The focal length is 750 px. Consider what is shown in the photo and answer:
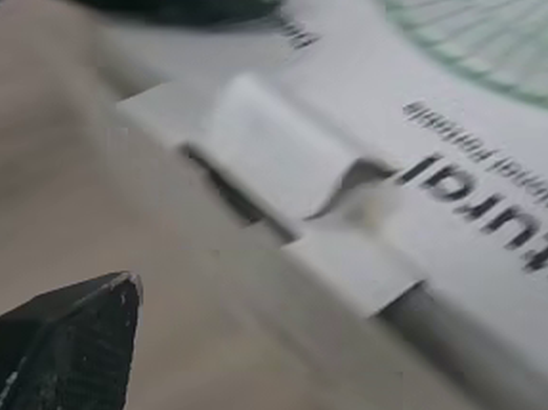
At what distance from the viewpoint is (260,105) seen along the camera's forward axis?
0.136m

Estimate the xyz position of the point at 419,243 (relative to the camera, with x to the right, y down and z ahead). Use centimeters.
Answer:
(2.3, 0.6, 11.8)

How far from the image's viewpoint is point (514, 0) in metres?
0.155

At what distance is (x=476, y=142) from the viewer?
13.1 cm

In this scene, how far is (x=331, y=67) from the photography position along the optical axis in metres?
0.149

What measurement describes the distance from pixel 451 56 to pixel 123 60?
0.220 feet

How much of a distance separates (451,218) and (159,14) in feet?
0.234

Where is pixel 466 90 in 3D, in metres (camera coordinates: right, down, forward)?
(0.037, -0.021, 0.140)

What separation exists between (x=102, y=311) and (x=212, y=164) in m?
0.055

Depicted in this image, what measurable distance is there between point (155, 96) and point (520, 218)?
2.90 inches

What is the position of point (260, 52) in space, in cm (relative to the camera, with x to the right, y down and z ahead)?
(-0.2, -3.0, 15.3)

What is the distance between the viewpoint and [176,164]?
0.498 feet

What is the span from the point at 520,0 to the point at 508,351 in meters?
0.083

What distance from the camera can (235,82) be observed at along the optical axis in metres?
0.140

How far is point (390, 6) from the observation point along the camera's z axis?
0.520 feet

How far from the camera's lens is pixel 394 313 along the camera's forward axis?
0.397 ft

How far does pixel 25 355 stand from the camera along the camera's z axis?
0.228 ft

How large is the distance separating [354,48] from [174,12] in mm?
36
